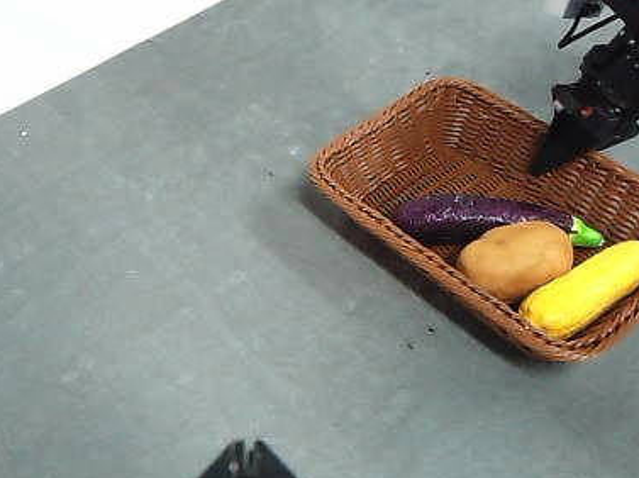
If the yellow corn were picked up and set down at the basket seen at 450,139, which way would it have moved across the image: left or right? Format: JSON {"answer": "left"}
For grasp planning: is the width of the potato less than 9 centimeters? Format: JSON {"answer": true}
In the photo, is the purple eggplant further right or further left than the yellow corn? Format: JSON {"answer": "left"}
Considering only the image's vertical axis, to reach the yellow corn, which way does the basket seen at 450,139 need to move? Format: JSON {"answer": "down"}
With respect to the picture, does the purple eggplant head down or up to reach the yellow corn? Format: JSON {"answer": "down"}
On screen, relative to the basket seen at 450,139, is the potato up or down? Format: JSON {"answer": "down"}
